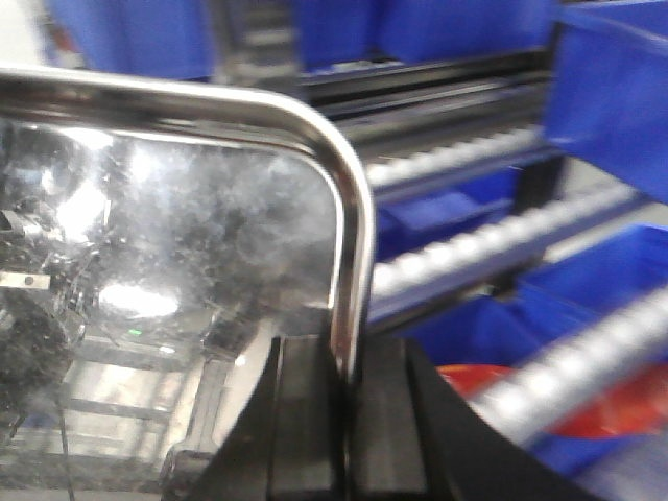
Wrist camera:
(1) depth from camera for the silver tray at pixel (189, 208)
In inches, please.
Solution: 5.9 inches
(2) I'd like the distance from the camera to the point at (553, 125). In inches, please.
Solution: 25.6 inches
(3) Is it the case that the point at (577, 292) lies farther from the camera than the point at (551, 132)? (yes/no)
Solution: yes
(4) How far is the point at (216, 259) from me, looking through this camera in inches?
Solution: 5.9 inches
(5) Camera distance of the point at (96, 278) in inches?
Solution: 6.0 inches
